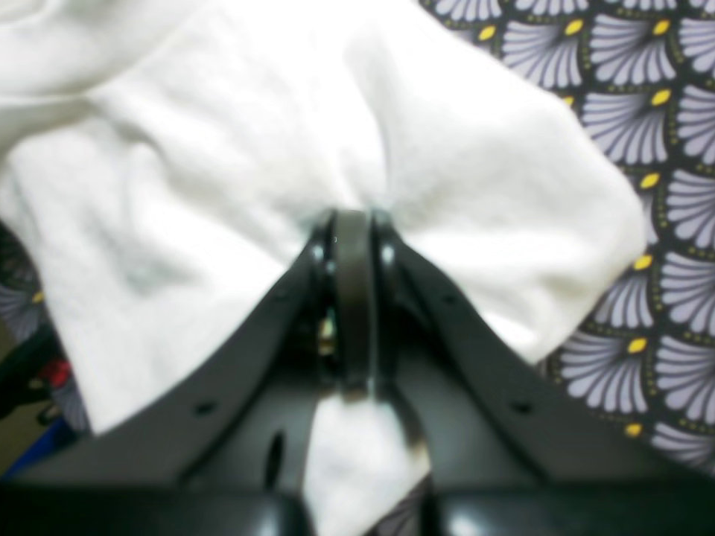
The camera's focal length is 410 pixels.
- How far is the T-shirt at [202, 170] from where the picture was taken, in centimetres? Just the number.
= 12.5
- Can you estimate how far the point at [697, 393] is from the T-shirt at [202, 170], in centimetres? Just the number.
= 16.6
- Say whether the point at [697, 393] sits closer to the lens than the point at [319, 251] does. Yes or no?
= no
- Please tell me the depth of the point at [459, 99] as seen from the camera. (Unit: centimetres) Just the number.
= 11.7
